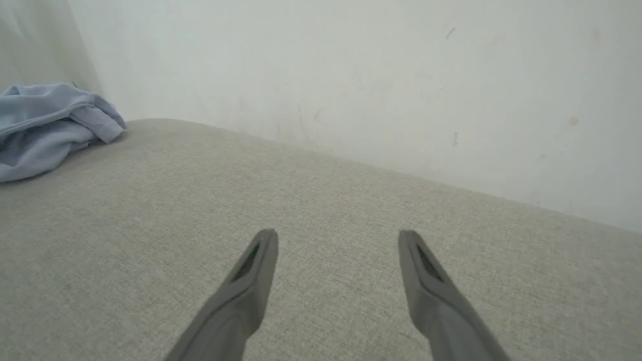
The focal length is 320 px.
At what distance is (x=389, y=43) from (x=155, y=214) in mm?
345

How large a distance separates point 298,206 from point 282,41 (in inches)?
14.14

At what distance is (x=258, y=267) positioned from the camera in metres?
0.090

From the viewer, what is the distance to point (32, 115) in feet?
1.187

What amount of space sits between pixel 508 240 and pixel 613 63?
0.235m

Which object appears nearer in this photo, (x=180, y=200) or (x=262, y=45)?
(x=180, y=200)

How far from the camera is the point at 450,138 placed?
0.429 metres

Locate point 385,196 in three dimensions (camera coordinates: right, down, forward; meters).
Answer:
(0.056, 0.014, 0.278)

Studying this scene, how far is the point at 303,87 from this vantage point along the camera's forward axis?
0.540m

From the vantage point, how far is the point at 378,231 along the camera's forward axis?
22.6 cm

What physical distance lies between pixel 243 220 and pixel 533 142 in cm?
34.8

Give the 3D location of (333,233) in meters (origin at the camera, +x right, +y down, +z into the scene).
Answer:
(0.009, 0.038, 0.225)

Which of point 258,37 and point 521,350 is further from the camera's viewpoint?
point 258,37

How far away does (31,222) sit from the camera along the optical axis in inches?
10.06

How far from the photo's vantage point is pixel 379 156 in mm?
511

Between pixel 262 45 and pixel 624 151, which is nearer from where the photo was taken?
pixel 624 151

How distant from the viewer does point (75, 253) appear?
21.6 centimetres

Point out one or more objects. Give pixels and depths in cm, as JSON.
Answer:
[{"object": "pale wall", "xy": [413, 64], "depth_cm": 41.4}]
